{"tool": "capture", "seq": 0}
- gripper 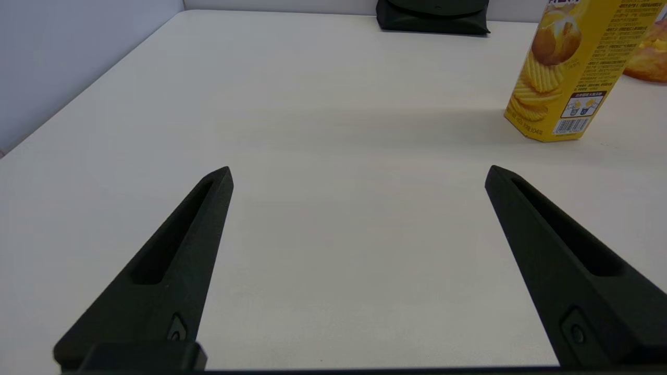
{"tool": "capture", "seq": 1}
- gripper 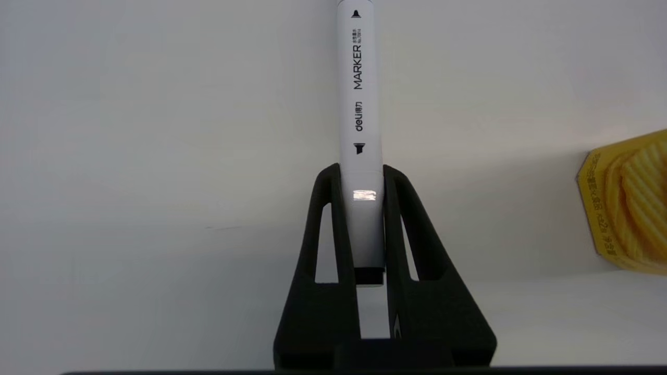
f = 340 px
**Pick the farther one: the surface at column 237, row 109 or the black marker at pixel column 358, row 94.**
Farther: the surface at column 237, row 109

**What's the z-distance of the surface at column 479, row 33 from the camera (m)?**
It's about 0.177 m away.

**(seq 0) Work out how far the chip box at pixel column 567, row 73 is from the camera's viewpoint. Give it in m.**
Close to 0.267 m.

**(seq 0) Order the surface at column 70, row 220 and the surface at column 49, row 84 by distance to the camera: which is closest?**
The surface at column 70, row 220 is closer.

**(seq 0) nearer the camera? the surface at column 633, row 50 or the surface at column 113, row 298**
It's the surface at column 113, row 298.

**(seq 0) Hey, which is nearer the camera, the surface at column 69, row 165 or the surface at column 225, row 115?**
It looks like the surface at column 69, row 165 is nearer.

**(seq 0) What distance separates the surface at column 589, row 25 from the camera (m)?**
0.243 m, roughly.

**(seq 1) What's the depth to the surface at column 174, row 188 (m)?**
Close to 0.158 m.

